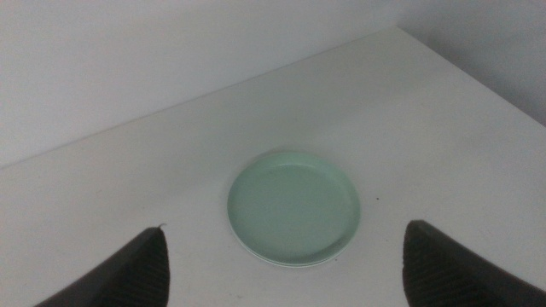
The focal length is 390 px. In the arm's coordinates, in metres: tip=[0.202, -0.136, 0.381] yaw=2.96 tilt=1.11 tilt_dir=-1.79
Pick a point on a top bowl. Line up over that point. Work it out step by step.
Top bowl: pixel (294, 207)
Spot straight below the gripper: below the picture
Offset right in the picture ≈ 0.046 m
Offset up in the picture ≈ 0.257 m
Picture right, in the arm's axes = (cos(yaw), sin(yaw)) = (cos(2.96), sin(2.96)) = (-0.984, 0.181)
Picture up, in the arm's axes = (-sin(yaw), cos(yaw)) = (-0.181, -0.984)
Move = offset right · picture right + offset up · picture up = 0.046 · (-0.984, 0.181) + 0.257 · (-0.181, -0.984) = (-0.092, -0.245) m
New position = tip + move = (0.202, -0.136) + (-0.092, -0.245) = (0.110, -0.381) m
Distance to move = √((-0.092)² + (-0.245)²) = 0.262 m
Already lined up (within 0.02 m)? 0.262 ≥ 0.02, so no
